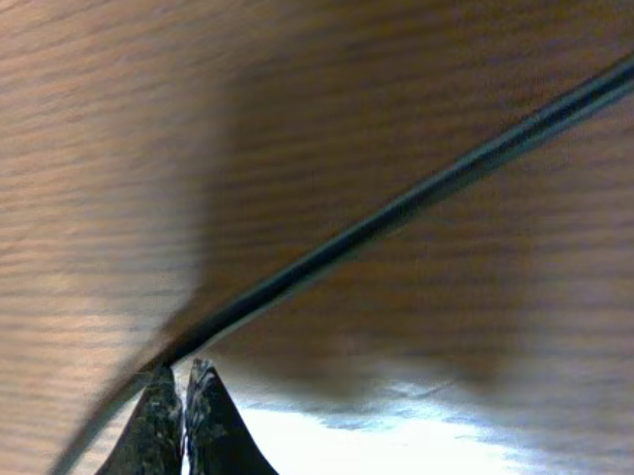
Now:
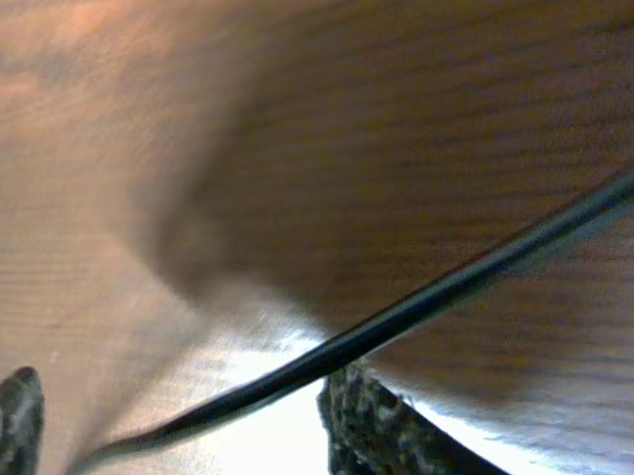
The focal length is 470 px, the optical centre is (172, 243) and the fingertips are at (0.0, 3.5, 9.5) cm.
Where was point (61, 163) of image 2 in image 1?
out of view
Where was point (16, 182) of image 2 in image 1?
out of view
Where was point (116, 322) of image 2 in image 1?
[54, 254]
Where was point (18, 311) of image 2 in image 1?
out of view
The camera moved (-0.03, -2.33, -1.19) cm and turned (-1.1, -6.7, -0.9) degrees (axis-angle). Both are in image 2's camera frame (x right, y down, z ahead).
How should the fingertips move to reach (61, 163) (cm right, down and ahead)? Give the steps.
Same point in image 1: out of view, so can't triangulate
Depth ≈ 14.0 cm
Right of the camera = (x - centre x) · depth / focal length = (61 - 172) · 14.0 / 470 = -3.3 cm
Down from the camera = (y - centre y) · depth / focal length = (163 - 243) · 14.0 / 470 = -2.4 cm
From the fingertips = (right, down, depth) - fingertips = (-3.3, -2.4, 14.0) - (0.0, 3.5, 9.5) = (-3.3, -5.9, 4.5) cm
Between the fingers? no
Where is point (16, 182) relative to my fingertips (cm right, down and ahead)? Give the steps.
Same point in image 1: out of view, so can't triangulate
Depth ≈ 15.1 cm
Right of the camera = (x - centre x) · depth / focal length = (16 - 172) · 15.1 / 470 = -5.0 cm
Down from the camera = (y - centre y) · depth / focal length = (182 - 243) · 15.1 / 470 = -2.0 cm
From the fingertips = (right, down, depth) - fingertips = (-5.0, -2.0, 15.1) - (0.0, 3.5, 9.5) = (-5.0, -5.5, 5.6) cm
Between the fingers? no
